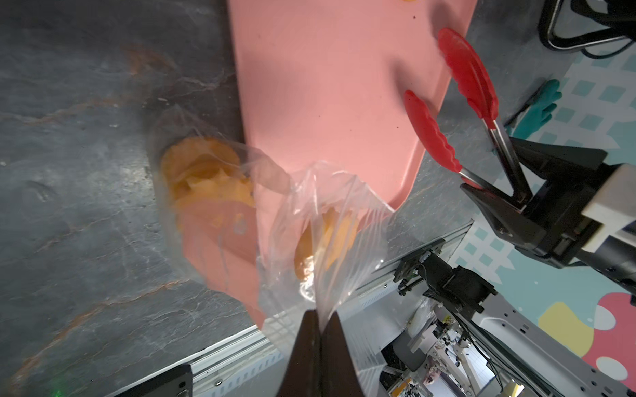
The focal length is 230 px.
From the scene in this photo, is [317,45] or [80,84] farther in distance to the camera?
[317,45]

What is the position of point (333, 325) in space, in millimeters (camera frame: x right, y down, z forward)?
(6, 43, 83)

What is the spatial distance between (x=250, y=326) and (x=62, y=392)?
0.499 feet

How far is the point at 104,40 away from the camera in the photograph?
0.318 feet

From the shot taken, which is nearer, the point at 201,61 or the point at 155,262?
the point at 201,61

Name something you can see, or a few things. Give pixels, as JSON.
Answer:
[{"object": "cookies", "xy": [208, 172]}, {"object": "clear bag", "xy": [344, 197]}]

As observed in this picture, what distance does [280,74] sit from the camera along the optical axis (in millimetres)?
144

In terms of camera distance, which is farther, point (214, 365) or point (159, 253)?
point (214, 365)

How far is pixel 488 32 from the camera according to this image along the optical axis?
26.0 cm

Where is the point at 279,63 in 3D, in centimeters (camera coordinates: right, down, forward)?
(-2.4, -7.8, 14.0)

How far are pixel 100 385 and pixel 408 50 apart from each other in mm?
370

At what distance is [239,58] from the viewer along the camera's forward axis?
123 millimetres

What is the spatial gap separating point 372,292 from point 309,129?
0.40 metres

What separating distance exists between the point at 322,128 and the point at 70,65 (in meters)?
0.14

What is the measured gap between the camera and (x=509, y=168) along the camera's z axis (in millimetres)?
240

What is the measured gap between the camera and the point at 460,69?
201mm

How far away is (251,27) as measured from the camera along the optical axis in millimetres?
122

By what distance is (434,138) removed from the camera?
200mm
